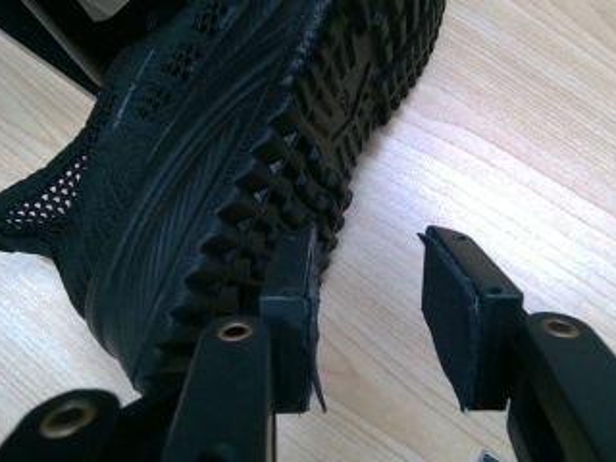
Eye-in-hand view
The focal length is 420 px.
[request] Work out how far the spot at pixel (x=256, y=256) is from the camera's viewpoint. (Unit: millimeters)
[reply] About 115 millimetres.
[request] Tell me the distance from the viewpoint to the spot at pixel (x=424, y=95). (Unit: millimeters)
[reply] About 211 millimetres.
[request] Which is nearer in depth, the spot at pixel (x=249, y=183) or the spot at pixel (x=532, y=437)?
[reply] The spot at pixel (x=532, y=437).
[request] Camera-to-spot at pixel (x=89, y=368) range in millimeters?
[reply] About 184 millimetres.
